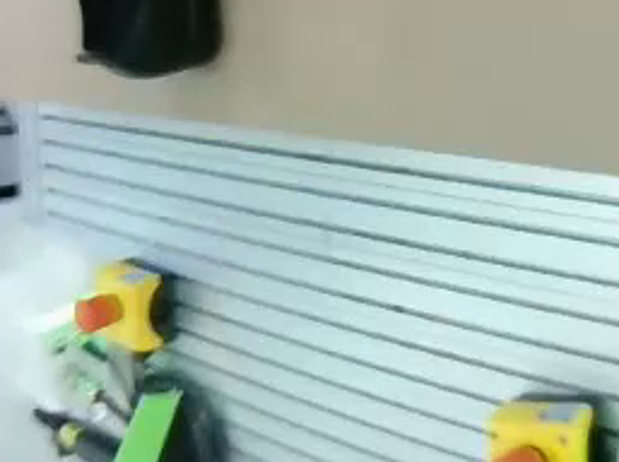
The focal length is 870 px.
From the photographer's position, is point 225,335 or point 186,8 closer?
point 186,8

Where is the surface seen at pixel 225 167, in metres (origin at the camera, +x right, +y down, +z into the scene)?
(-0.082, -0.061, 0.846)

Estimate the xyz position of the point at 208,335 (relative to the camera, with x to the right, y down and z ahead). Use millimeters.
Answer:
(-108, 111, 923)

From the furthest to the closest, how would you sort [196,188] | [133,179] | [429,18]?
[133,179] → [196,188] → [429,18]

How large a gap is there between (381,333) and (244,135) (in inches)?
8.87

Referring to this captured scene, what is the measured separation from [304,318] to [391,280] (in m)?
0.118

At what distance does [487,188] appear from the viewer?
2.147 ft

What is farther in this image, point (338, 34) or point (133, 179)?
point (133, 179)

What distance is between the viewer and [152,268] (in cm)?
96.4

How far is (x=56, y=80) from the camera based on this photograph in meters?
0.767

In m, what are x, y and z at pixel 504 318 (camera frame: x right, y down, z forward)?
(0.151, 0.070, 0.670)

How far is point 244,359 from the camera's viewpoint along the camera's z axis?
89.4 cm

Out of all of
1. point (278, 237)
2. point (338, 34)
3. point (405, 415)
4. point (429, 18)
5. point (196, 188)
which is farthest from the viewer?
point (196, 188)

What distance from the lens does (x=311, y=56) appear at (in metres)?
0.562

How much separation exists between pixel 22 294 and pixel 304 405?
14.04 inches

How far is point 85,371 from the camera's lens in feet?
3.279

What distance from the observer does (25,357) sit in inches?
38.36

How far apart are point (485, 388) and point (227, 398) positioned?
12.96 inches

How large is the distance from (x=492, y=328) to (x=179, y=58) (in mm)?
318

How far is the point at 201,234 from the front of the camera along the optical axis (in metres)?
0.893

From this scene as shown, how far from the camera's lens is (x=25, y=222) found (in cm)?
113.2

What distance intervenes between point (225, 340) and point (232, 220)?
13.5 centimetres

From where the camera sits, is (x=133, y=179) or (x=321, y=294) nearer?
(x=321, y=294)
